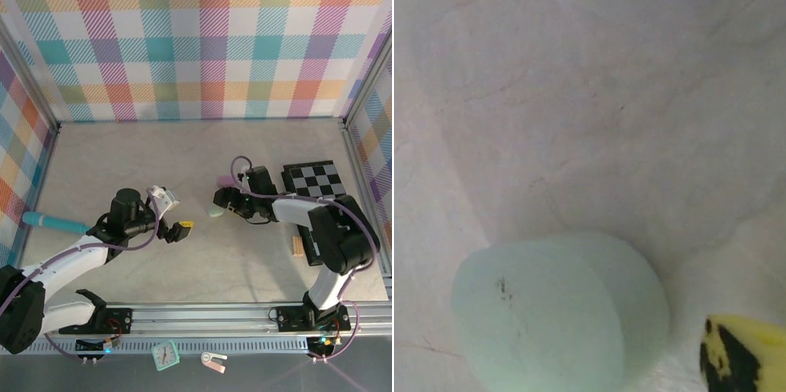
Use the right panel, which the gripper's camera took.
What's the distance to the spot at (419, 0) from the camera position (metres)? 0.166 m
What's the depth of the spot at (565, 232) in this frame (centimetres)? 13.8 cm
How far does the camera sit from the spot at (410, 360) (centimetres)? 19.7 cm
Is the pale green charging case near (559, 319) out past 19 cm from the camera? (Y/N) N
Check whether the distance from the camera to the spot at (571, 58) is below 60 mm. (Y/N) N
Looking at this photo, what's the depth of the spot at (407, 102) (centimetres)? 17.9 cm
